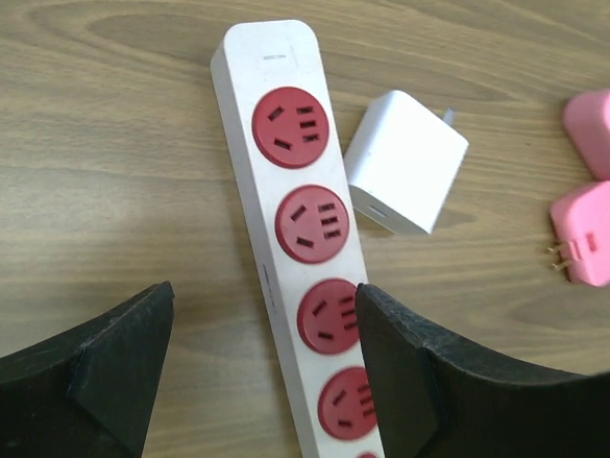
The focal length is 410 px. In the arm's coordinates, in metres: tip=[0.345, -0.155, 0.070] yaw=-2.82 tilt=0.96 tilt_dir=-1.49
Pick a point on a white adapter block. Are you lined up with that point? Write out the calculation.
White adapter block: at (404, 158)
Spot straight below the gripper: (230, 283)
Offset right in the picture ≈ 0.081 m
Offset up in the picture ≈ 0.063 m
Picture right, in the arm's axes = (cos(yaw), sin(yaw)) = (cos(-2.82), sin(-2.82)) = (-0.949, -0.316)
Picture up, in the arm's axes = (-sin(yaw), cos(yaw)) = (0.316, -0.949)
Move = offset right * picture right + offset up * picture up = 0.081 * (-0.949, -0.316) + 0.063 * (0.316, -0.949) = (-0.057, -0.085) m
Target = tip + move = (0.345, -0.155) + (-0.057, -0.085) = (0.288, -0.240) m
Length of the move = sqrt((-0.057)^2 + (-0.085)^2) = 0.102 m
Lined up (within 0.02 m)? 0.102 >= 0.02, so no
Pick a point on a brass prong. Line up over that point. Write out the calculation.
Brass prong: at (559, 267)
Spot straight below the gripper: (230, 283)
Offset right in the picture ≈ 0.229 m
Offset up in the picture ≈ 0.005 m
Picture right, in the arm's axes = (cos(yaw), sin(yaw)) = (cos(-2.82), sin(-2.82)) = (-0.949, -0.316)
Picture up, in the arm's axes = (-sin(yaw), cos(yaw)) = (0.316, -0.949)
Move = offset right * picture right + offset up * picture up = 0.229 * (-0.949, -0.316) + 0.005 * (0.316, -0.949) = (-0.216, -0.077) m
Target = tip + move = (0.345, -0.155) + (-0.216, -0.077) = (0.129, -0.232) m
Length of the move = sqrt((-0.216)^2 + (-0.077)^2) = 0.229 m
Lined up before the move (within 0.02 m)? 0.229 >= 0.02, so no
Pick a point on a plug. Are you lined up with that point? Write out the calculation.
Plug: at (582, 215)
Spot straight below the gripper: (230, 283)
Offset right in the picture ≈ 0.232 m
Offset up in the picture ≈ 0.040 m
Picture right, in the arm's axes = (cos(yaw), sin(yaw)) = (cos(-2.82), sin(-2.82)) = (-0.949, -0.316)
Picture up, in the arm's axes = (-sin(yaw), cos(yaw)) = (0.316, -0.949)
Move = offset right * picture right + offset up * picture up = 0.232 * (-0.949, -0.316) + 0.040 * (0.316, -0.949) = (-0.208, -0.111) m
Target = tip + move = (0.345, -0.155) + (-0.208, -0.111) = (0.137, -0.266) m
Length of the move = sqrt((-0.208)^2 + (-0.111)^2) = 0.236 m
Lined up (within 0.02 m)? 0.236 >= 0.02, so no
